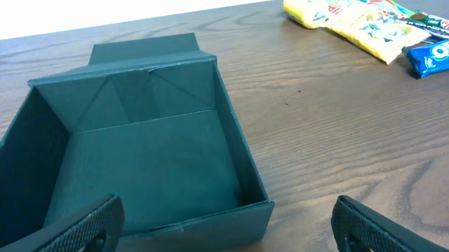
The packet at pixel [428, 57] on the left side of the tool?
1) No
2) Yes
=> 1
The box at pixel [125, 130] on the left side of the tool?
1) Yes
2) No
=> 1
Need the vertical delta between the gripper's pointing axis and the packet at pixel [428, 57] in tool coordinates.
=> Up by 14 mm
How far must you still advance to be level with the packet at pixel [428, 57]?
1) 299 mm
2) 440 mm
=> 1
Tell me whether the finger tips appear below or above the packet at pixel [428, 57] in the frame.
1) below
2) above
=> 1
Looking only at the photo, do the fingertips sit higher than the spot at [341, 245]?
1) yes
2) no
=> 1
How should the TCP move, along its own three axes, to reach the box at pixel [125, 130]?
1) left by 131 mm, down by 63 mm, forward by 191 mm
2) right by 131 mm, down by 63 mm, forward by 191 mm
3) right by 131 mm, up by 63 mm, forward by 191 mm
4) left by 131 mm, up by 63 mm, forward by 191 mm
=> 1
